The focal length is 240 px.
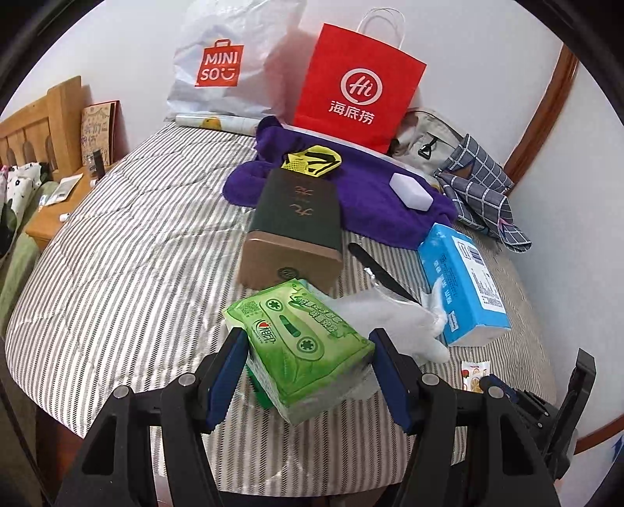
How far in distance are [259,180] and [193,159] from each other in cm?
15.9

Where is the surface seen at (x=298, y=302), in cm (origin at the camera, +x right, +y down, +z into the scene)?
(-0.5, 1.7, 12.7)

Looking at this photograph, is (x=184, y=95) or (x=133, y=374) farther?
(x=184, y=95)

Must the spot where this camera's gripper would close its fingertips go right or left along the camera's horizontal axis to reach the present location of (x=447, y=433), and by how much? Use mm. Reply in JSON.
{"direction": "right", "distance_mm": 39}

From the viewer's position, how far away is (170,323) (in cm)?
17.4

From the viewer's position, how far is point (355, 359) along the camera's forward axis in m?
0.10

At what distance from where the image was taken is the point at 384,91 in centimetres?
37.4

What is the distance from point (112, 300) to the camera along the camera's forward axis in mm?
164

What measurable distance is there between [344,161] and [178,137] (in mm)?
324

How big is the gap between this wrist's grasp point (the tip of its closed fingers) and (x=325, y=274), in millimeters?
74

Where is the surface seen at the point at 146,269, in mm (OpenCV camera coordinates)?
(-156, -2, 193)

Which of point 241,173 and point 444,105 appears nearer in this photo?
point 241,173

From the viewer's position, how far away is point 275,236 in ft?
0.58

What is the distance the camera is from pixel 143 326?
0.537 feet

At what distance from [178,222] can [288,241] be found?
0.15 m

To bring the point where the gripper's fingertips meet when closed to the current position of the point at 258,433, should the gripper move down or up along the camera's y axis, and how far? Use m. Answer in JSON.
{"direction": "down", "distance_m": 0.085}

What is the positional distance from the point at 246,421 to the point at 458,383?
0.23 meters

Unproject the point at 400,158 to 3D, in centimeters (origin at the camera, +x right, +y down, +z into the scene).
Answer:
(22.9, -28.1, 51.6)

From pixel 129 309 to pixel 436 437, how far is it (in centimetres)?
22.7

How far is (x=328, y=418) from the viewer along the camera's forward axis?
0.17 m

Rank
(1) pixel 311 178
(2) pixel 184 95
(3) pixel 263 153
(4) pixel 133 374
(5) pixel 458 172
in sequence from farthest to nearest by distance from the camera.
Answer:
(5) pixel 458 172 → (2) pixel 184 95 → (3) pixel 263 153 → (1) pixel 311 178 → (4) pixel 133 374

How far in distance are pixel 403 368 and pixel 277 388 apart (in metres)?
0.05

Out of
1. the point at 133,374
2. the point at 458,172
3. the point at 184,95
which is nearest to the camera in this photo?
the point at 133,374

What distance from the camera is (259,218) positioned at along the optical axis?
0.19 m

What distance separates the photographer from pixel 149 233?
220 millimetres

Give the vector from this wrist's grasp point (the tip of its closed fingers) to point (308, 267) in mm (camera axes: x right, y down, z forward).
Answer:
(1, -38, 59)

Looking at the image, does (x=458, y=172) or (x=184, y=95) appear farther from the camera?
(x=458, y=172)
